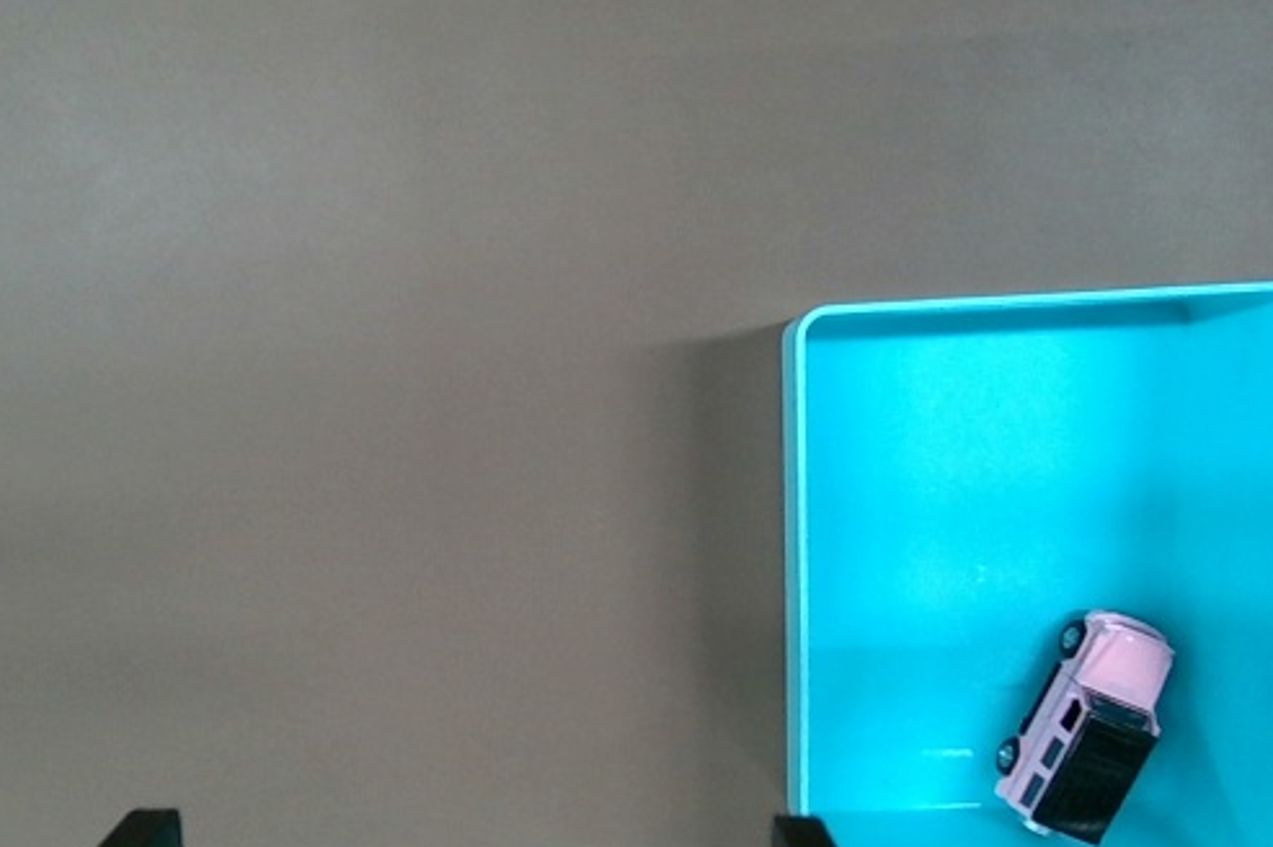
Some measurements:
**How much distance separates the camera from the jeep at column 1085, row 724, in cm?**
53.6 centimetres

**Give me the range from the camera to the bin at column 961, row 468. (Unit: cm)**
56.8 centimetres

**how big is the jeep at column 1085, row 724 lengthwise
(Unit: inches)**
5.1 inches

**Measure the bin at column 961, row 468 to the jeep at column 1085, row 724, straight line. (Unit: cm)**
15.2 centimetres

